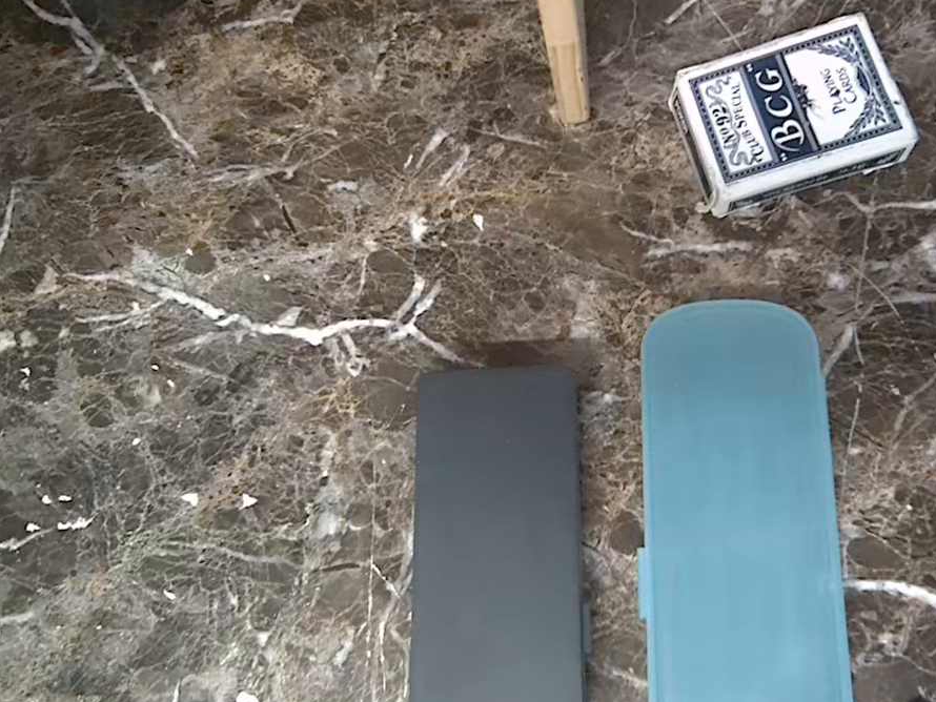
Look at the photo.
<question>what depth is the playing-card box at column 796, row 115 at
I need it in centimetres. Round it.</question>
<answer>32 cm or so.</answer>
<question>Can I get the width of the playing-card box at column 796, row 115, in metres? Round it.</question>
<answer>0.09 m or so.</answer>
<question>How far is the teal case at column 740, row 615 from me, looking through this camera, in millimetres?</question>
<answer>I'd say 274 mm.</answer>
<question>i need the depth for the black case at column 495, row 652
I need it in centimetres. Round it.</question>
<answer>The black case at column 495, row 652 sits about 27 cm away.</answer>
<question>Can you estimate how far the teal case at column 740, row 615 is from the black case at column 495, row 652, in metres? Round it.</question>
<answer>I'd say 0.10 m.</answer>
